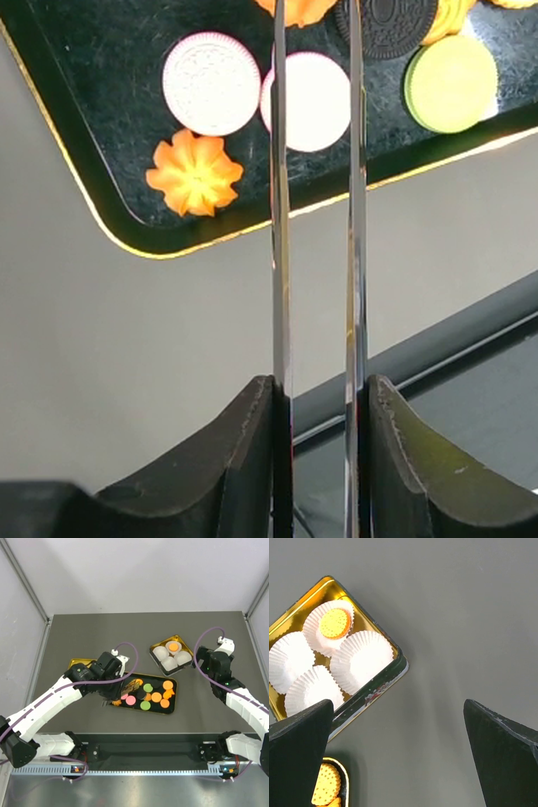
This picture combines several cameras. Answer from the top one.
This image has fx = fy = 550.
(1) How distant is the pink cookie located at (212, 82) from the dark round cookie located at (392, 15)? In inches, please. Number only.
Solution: 3
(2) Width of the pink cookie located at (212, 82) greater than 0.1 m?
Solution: no
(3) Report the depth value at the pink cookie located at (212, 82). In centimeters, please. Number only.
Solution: 25
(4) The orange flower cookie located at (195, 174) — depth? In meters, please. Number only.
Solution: 0.27
